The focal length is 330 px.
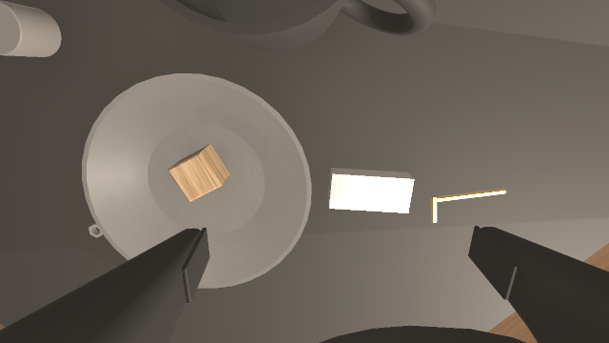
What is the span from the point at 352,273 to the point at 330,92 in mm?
141

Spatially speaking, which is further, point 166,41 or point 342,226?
point 342,226

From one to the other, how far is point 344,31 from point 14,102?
22.3cm

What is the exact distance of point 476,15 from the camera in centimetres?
20.3

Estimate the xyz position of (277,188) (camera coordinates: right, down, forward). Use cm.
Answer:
(-1.9, 1.2, 22.8)

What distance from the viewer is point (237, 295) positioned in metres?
0.265

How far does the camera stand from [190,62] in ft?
0.693

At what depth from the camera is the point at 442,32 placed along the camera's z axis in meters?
0.206

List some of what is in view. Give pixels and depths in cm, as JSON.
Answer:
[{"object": "hex key", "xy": [461, 196], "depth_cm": 23.5}, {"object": "nut", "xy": [94, 231], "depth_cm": 24.5}, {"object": "block", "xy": [370, 190], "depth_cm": 22.2}, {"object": "cylinder", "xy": [27, 31], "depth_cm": 18.0}, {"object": "plate", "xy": [172, 132], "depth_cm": 22.1}]

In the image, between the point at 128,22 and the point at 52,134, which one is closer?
the point at 128,22

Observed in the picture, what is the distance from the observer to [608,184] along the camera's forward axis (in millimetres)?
237

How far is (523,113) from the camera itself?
0.221 metres

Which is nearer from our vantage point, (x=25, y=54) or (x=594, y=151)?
(x=25, y=54)

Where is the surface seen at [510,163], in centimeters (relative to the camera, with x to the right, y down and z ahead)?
(14.6, -0.6, 23.2)

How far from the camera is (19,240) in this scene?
250 millimetres

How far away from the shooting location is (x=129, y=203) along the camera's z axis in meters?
0.228

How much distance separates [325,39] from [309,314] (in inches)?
8.35

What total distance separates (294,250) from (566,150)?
0.679 ft
